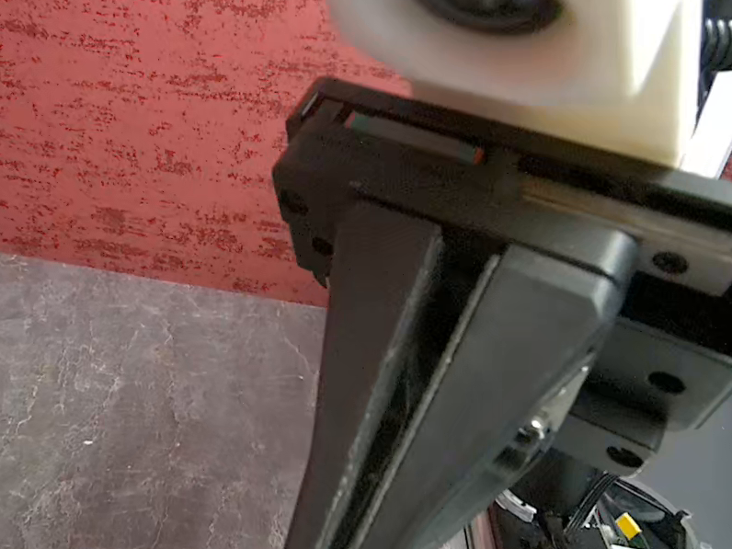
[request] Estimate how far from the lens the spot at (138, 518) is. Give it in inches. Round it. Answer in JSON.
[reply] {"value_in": 14}
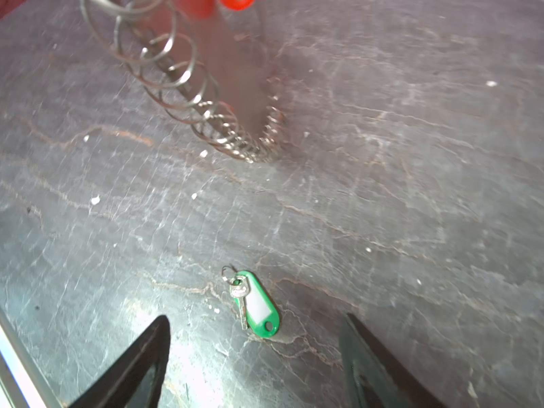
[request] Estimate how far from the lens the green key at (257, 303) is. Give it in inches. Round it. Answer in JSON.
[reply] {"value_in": 7}
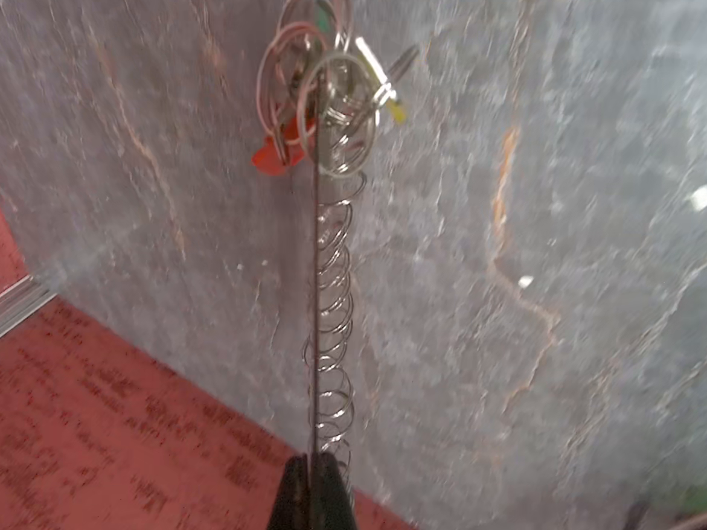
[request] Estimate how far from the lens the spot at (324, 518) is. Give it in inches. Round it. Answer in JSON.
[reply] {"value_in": 3}
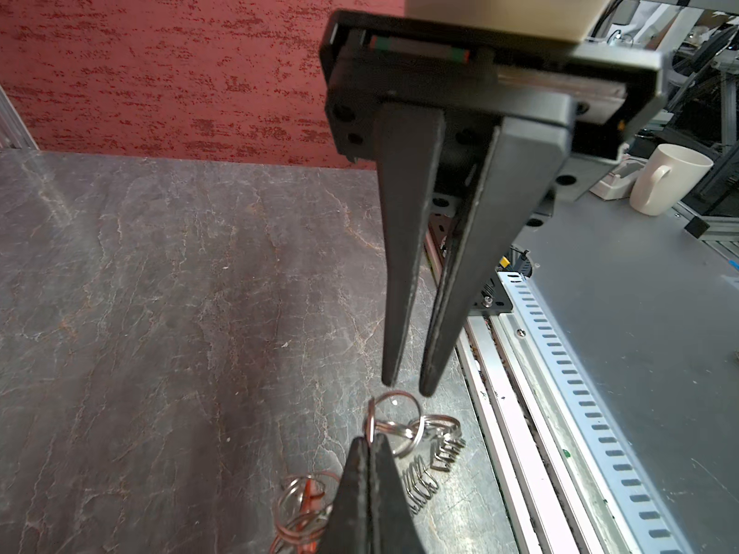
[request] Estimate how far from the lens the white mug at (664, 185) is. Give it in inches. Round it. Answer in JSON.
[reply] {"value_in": 22}
